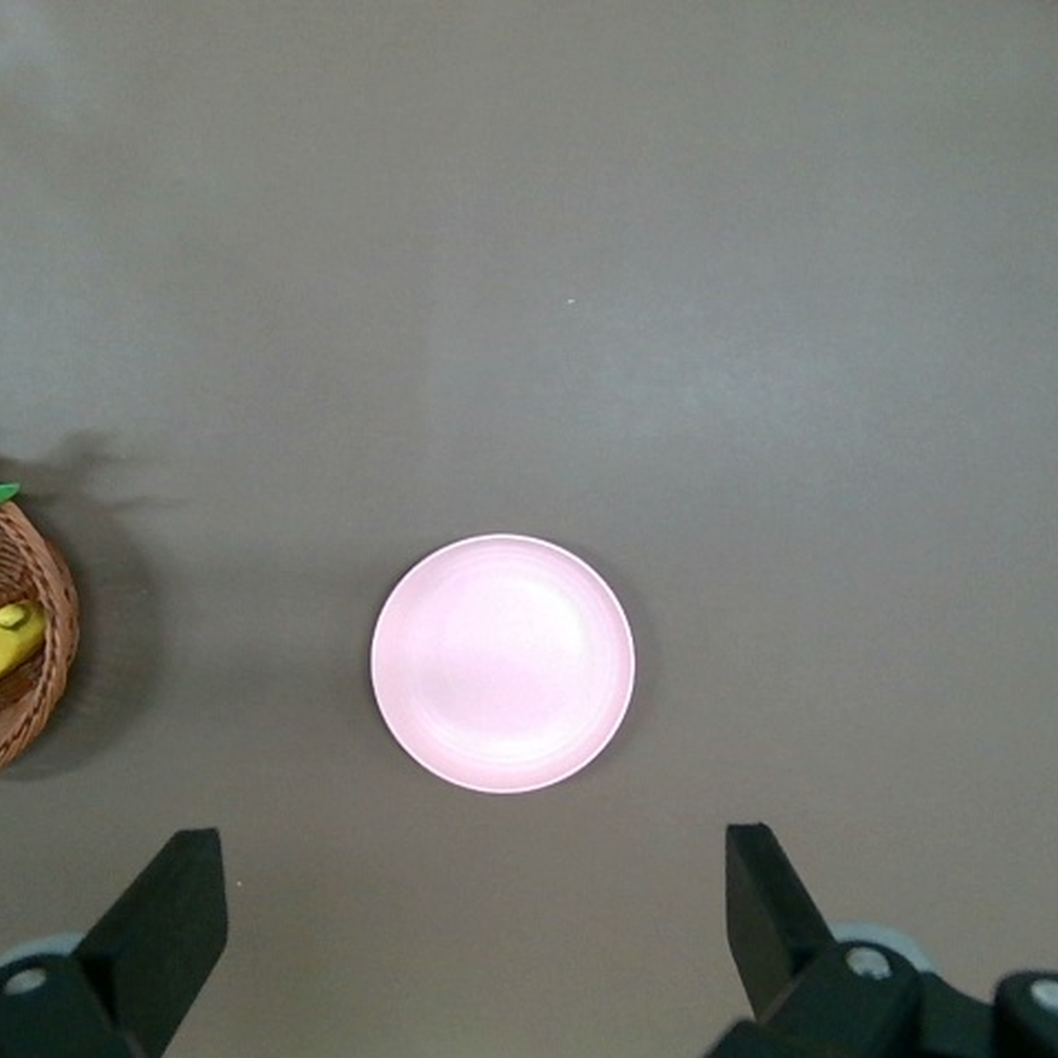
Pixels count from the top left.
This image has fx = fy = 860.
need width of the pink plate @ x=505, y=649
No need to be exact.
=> Approx. 196 millimeters.
